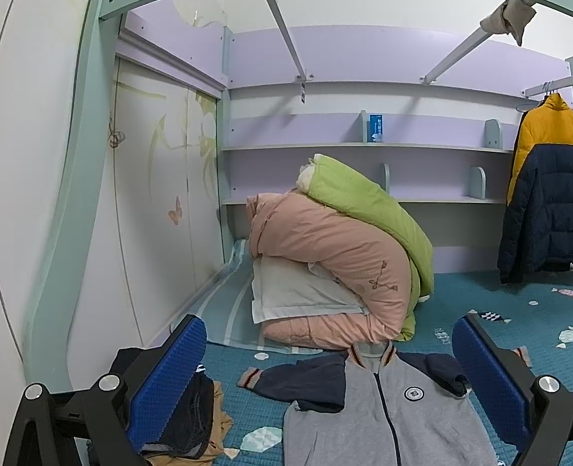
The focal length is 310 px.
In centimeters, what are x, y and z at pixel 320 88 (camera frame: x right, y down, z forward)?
(13.9, -64.4, 126.5)

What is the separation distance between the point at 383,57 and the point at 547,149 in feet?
2.66

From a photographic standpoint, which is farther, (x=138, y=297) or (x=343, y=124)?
(x=343, y=124)

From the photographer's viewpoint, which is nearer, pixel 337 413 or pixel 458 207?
pixel 337 413

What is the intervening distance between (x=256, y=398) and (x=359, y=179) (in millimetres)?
750

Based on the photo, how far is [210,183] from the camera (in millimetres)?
1281

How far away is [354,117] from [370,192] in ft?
1.47

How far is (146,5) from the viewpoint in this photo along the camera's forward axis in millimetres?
607

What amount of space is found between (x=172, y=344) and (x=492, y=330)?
3.470 ft

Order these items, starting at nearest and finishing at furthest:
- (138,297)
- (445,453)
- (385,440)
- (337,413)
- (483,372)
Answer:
1. (483,372)
2. (445,453)
3. (385,440)
4. (337,413)
5. (138,297)

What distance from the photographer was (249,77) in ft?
4.18

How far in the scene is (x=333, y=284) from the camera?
2.917ft

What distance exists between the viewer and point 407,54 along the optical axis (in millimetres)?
1145

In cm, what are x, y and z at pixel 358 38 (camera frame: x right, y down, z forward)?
(29.7, -88.5, 117.2)

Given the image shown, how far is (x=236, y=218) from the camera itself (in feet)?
4.75

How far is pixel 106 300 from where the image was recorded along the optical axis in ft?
2.10

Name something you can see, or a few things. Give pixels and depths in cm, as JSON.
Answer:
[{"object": "teal bed mat", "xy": [555, 360], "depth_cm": 58.0}]

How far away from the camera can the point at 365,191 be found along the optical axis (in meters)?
0.99
